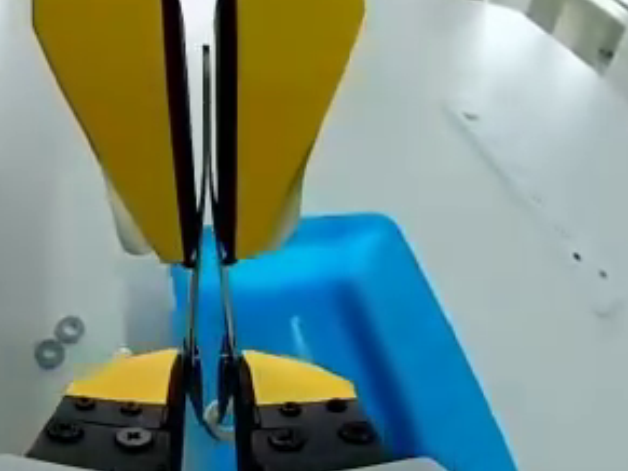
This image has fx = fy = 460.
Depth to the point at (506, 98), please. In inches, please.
around 21.7in

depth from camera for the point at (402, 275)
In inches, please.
around 9.4in

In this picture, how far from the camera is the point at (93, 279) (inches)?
around 9.0in

